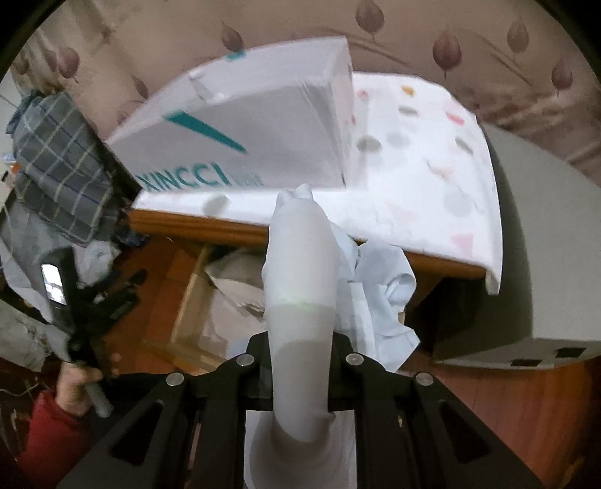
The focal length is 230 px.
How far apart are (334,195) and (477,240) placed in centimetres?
14.3

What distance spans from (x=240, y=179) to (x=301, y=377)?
0.210 metres

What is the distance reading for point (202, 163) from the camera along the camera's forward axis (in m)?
0.216

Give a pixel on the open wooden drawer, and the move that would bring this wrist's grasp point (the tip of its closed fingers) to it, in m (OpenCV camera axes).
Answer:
[195, 278], offset (-0.191, 0.005, 0.264)

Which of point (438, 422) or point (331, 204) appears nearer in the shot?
point (438, 422)

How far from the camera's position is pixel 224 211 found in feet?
0.771

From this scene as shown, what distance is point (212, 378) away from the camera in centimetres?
6.9

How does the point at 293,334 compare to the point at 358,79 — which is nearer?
the point at 293,334

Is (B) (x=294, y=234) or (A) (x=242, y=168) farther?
(A) (x=242, y=168)

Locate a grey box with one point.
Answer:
[545,263]

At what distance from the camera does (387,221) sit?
19.0 centimetres

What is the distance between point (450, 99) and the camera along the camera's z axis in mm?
275

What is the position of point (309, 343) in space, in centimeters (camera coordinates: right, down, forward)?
(0.3, 2.9, 7.3)

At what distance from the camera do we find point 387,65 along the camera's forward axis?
322 millimetres

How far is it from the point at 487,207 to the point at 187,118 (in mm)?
302

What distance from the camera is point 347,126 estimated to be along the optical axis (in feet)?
0.693

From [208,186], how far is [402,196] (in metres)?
0.213

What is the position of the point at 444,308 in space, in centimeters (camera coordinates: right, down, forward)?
(33.0, 11.9, 44.6)

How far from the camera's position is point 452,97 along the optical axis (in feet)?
0.914
